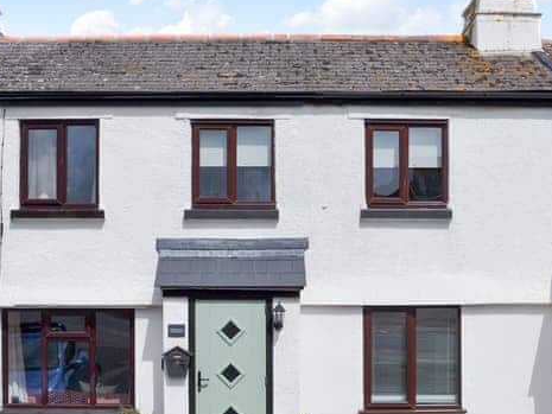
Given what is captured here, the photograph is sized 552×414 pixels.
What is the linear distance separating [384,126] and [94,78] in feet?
15.5

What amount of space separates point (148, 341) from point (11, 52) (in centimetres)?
576

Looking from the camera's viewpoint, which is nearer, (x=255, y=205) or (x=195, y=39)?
(x=255, y=205)

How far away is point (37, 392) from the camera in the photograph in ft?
34.6

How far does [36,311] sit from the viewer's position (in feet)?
34.7

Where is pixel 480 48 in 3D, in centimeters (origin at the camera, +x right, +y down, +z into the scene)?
(364, -283, 1246)

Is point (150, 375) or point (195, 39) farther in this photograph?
point (195, 39)

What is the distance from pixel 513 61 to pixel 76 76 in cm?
746

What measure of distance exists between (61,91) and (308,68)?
4045 mm

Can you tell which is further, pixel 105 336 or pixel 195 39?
pixel 195 39

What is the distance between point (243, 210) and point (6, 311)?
4026 millimetres

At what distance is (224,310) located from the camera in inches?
401

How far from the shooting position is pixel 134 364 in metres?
10.5

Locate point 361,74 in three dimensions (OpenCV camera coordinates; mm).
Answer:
(1408, -2192, 11463)

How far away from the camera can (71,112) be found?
10671 mm

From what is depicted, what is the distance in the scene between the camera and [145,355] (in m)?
10.5

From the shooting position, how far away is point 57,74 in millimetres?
11311

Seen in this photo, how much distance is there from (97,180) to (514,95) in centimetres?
662

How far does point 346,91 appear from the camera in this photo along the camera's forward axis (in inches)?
422

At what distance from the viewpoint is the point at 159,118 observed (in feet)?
35.1

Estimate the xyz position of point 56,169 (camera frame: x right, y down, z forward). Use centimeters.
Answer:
(-343, -59, 1066)
